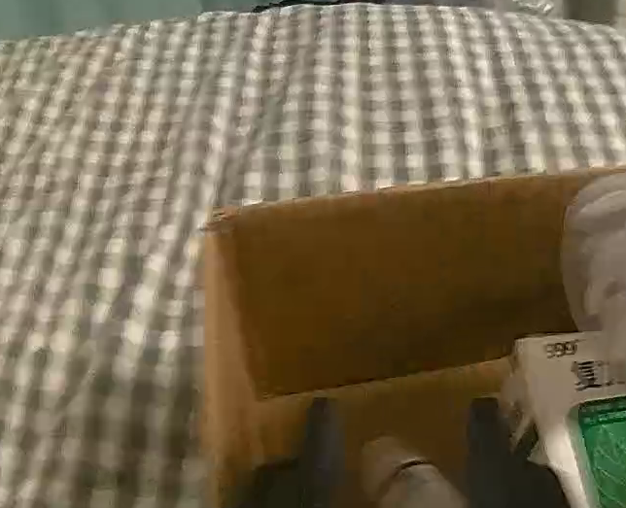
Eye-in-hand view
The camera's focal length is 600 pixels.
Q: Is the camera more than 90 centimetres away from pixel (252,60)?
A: No
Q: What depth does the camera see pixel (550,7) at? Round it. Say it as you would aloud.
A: One hundred thirty-three centimetres
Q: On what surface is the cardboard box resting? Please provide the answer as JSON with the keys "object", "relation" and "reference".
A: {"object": "cardboard box", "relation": "on", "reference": "checked fabric"}
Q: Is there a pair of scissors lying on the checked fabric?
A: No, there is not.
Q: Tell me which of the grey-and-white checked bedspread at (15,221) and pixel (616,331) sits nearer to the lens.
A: Pixel (616,331)
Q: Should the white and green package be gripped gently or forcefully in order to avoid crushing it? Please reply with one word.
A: Gently
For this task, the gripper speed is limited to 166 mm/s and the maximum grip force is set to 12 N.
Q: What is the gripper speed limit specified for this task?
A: The gripper speed limit is 166 mm/s.
